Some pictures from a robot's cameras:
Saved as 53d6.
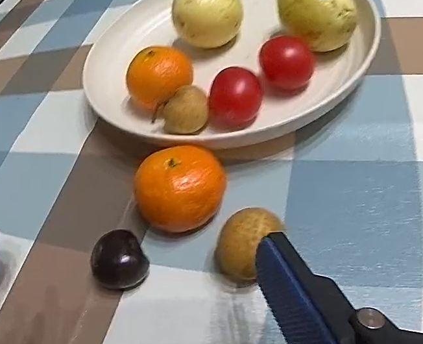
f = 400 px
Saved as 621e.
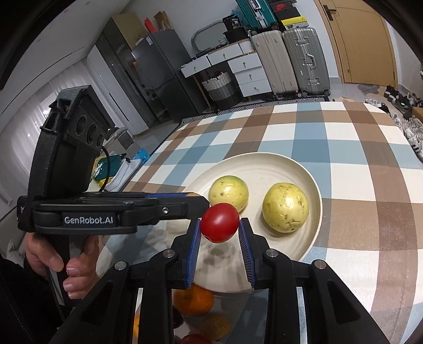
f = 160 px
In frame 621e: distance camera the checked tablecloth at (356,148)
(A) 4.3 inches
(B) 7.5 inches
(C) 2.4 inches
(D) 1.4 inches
B
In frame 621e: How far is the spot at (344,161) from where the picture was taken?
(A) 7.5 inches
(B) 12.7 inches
A
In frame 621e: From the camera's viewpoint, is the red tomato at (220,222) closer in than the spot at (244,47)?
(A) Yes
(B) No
A
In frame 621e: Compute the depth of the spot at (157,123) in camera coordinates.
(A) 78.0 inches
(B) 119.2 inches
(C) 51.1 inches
B
